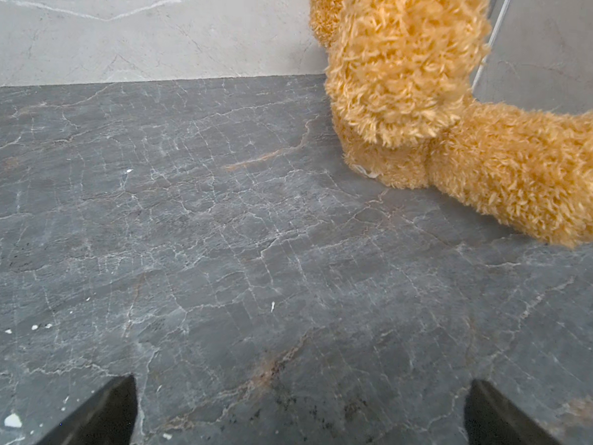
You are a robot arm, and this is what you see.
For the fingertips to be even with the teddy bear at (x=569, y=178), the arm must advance 0.099 metres.
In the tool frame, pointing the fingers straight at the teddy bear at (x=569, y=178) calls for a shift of 0.136 metres right and 0.021 metres up.
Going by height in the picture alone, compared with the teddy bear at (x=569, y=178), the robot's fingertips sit lower.
